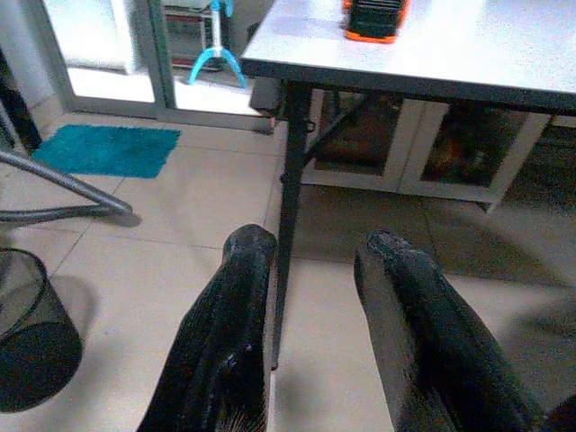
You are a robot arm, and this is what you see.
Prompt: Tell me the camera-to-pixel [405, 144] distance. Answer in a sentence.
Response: From where the picture was taken, pixel [405, 144] is about 106.8 cm away.

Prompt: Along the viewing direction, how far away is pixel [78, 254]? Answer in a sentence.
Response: Measured from the camera, pixel [78, 254] is 100.3 cm away.

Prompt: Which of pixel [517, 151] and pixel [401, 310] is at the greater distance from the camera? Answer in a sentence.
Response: Looking at pixel [517, 151] and pixel [401, 310], the one further back is pixel [517, 151].

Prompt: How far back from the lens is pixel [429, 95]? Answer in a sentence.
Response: Pixel [429, 95] is at a depth of 33.3 cm.

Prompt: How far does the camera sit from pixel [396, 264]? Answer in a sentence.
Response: Pixel [396, 264] appears at a camera distance of 7.7 cm.

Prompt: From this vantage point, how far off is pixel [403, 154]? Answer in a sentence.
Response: The distance from the camera to pixel [403, 154] is 109.2 cm.

